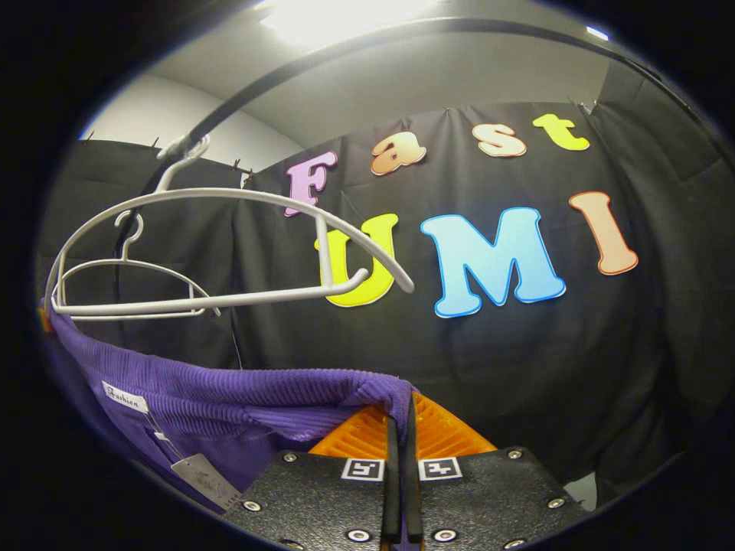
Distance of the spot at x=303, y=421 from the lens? 11.9 centimetres
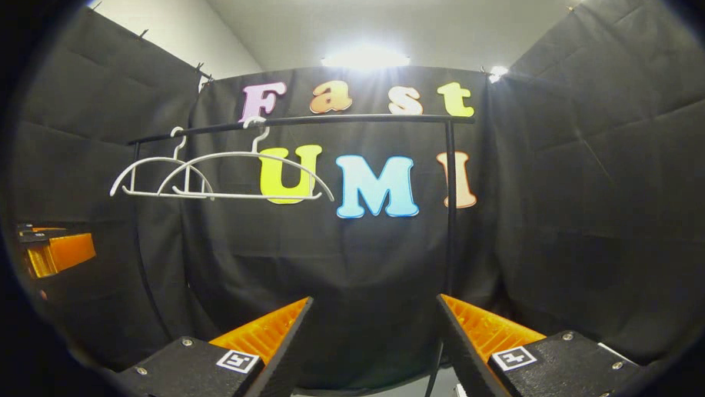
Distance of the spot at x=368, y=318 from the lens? 96.8 centimetres
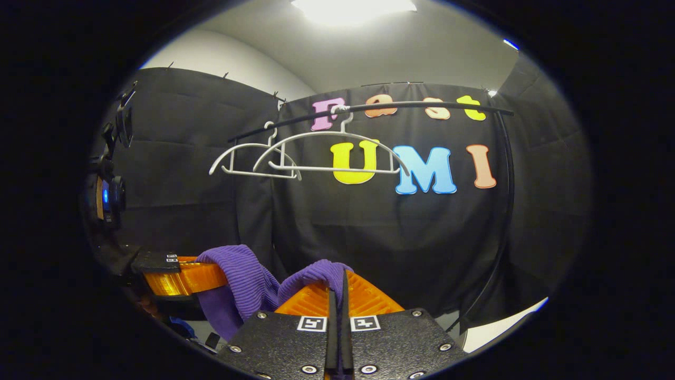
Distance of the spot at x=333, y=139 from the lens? 110.8 centimetres
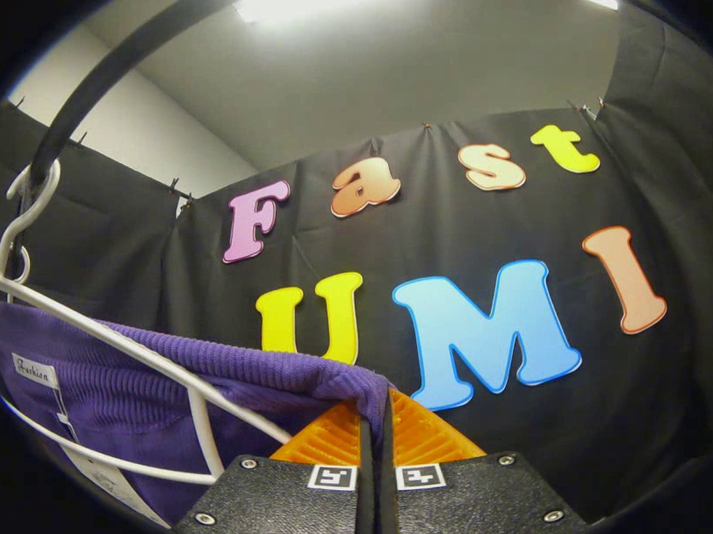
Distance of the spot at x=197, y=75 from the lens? 139.3 centimetres
